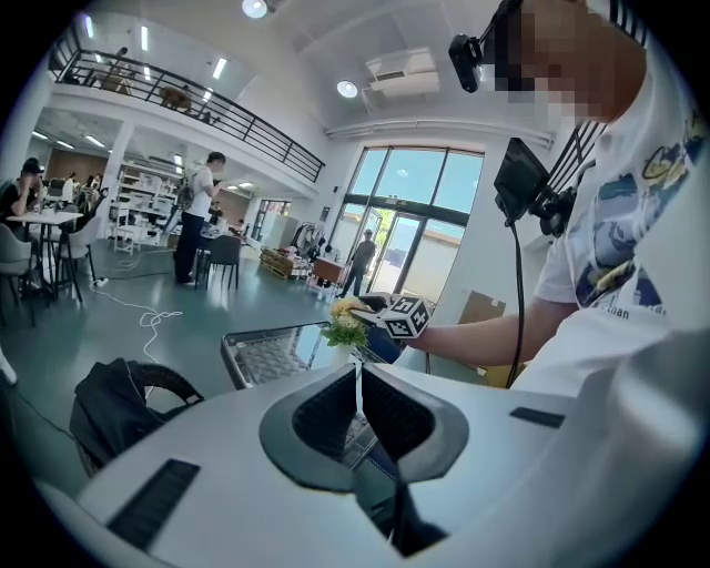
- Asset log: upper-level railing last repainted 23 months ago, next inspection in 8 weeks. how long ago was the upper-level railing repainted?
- 23 months ago
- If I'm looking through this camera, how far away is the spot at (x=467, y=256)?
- The camera is 2.83 m from the spot at (x=467, y=256).
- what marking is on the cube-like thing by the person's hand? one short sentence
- It has black and white square fiducial-style markers on its faces.
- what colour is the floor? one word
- Green
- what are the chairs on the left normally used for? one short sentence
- They're for sitting on.
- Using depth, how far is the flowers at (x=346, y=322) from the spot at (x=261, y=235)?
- Straight line: 7.07 m.
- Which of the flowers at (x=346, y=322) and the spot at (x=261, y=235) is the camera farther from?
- It's the spot at (x=261, y=235).
